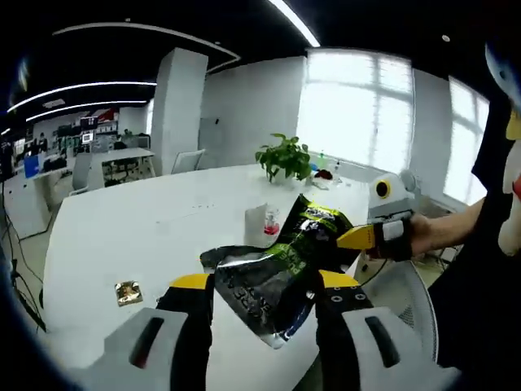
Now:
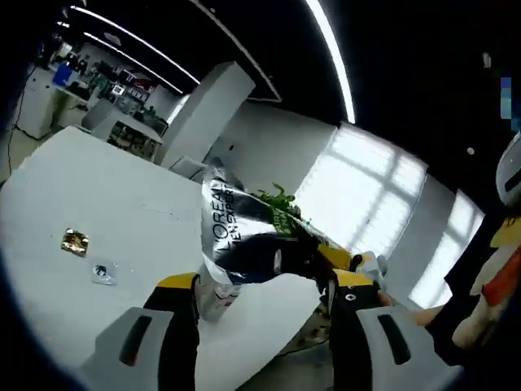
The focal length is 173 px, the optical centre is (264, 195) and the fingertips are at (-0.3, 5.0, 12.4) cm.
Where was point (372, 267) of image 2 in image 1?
[399, 196]
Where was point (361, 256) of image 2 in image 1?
[384, 183]
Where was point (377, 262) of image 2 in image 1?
[402, 183]
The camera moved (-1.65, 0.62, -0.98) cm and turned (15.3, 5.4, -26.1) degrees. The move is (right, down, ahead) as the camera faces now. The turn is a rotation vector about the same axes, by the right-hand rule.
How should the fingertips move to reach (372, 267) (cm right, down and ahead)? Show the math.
In image 1: (399, 196)
Lens distortion: too large to triangulate
Estimated depth ≈ 21.6 cm
Right of the camera ≈ 17.1 cm
Down from the camera ≈ 11.5 cm
Offset = (right, down, depth) − fingertips = (17.1, 11.5, 21.6) − (-0.3, 5.0, 12.4) = (17.4, 6.5, 9.2) cm
If I closed now, would that point be between the fingertips? no
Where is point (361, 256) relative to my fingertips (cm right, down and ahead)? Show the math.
In image 1: (384, 183)
Lens distortion: too large to triangulate
Estimated depth ≈ 24.8 cm
Right of the camera ≈ 16.5 cm
Down from the camera ≈ 10.4 cm
Offset = (right, down, depth) − fingertips = (16.5, 10.4, 24.8) − (-0.3, 5.0, 12.4) = (16.8, 5.4, 12.4) cm
If I closed now, would that point be between the fingertips? no
